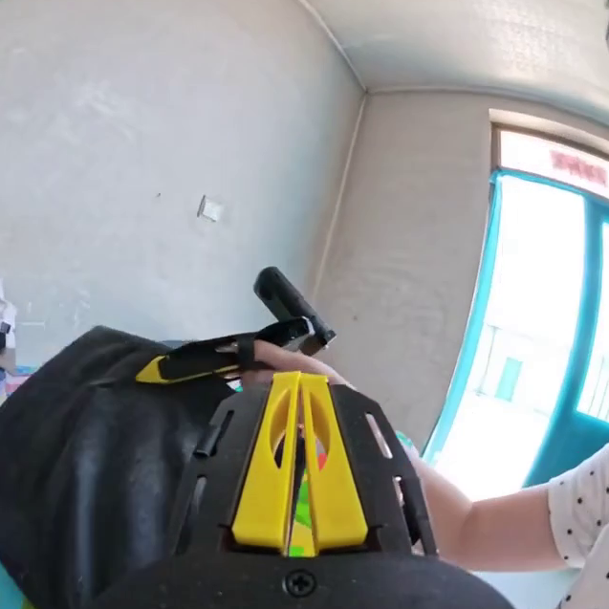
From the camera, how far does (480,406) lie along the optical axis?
1632 mm

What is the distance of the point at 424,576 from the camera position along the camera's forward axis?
32 millimetres

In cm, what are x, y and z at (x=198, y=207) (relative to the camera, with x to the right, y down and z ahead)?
(-46.4, -44.7, 113.8)

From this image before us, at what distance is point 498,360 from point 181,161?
87.86 inches

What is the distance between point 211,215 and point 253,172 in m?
0.35

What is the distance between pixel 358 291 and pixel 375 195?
73.9 cm

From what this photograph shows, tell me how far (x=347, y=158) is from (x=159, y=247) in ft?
5.51

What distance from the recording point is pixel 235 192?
128.9 cm

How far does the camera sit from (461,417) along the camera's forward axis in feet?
5.56

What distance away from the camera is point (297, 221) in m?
1.74

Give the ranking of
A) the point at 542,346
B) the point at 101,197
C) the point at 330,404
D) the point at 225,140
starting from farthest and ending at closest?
the point at 542,346 > the point at 225,140 > the point at 101,197 > the point at 330,404

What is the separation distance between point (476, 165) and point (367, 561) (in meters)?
2.23

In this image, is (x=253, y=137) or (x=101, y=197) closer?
(x=101, y=197)

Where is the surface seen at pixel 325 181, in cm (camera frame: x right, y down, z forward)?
(14.6, -89.9, 188.8)

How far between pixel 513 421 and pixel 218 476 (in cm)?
223.1

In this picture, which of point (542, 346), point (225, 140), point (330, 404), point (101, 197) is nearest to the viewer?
point (330, 404)

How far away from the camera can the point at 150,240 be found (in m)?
0.98

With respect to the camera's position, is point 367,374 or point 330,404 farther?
point 367,374

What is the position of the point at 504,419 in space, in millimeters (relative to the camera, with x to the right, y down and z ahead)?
(1481, 750, 1513)

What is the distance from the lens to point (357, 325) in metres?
1.90

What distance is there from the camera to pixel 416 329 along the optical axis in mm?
1688

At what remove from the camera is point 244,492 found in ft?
0.19
